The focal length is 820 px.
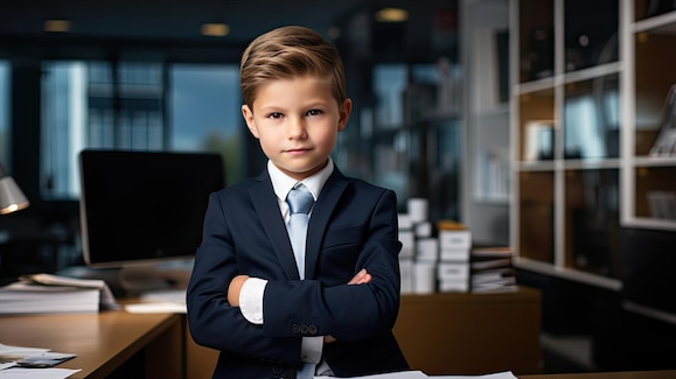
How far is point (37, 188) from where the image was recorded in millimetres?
5108

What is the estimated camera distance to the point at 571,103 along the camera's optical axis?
14.4ft

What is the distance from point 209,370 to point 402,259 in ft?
2.51

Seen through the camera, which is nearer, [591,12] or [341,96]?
[341,96]

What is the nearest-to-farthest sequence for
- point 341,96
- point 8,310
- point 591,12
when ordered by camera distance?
point 341,96 → point 8,310 → point 591,12

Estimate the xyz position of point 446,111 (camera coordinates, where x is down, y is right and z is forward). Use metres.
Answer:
(-0.52, 0.72, 5.45)

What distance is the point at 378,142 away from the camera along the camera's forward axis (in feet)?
17.8

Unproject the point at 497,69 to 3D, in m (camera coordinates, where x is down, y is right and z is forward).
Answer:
(-0.77, 1.02, 5.25)

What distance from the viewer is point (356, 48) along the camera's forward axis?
5386 millimetres

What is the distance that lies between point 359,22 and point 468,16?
744 mm

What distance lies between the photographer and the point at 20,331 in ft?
6.52

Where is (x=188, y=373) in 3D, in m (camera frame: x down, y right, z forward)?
(0.57, -0.46, 2.53)

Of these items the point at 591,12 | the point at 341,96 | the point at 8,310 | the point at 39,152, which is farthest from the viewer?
the point at 39,152

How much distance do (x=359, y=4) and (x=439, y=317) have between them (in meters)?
3.17

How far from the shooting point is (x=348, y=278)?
149 centimetres

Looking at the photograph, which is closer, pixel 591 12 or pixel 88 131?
pixel 591 12

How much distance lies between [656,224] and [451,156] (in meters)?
2.14

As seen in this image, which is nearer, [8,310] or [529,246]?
[8,310]

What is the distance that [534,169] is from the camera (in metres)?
4.75

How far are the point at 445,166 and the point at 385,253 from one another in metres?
4.09

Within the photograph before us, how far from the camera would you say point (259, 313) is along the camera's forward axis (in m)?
1.38

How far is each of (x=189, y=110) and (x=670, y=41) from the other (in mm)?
2945

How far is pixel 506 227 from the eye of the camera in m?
5.26
